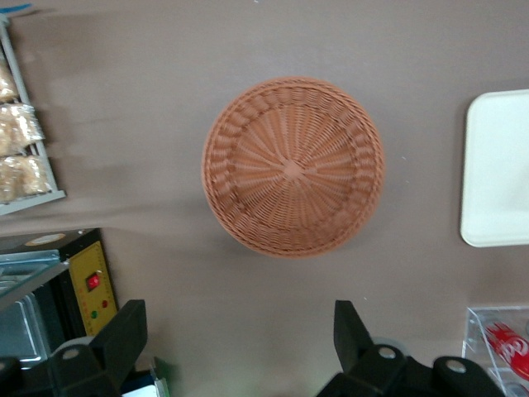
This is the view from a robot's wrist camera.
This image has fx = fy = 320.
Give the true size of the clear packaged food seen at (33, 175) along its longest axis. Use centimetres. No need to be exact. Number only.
7

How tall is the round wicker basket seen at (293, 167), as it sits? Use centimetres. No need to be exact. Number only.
6

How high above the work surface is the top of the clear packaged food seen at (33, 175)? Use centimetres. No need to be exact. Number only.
4

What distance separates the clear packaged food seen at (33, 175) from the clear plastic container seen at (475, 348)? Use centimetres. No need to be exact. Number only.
89

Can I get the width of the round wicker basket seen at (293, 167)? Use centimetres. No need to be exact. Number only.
29

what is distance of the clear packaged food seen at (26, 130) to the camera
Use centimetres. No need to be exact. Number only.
55

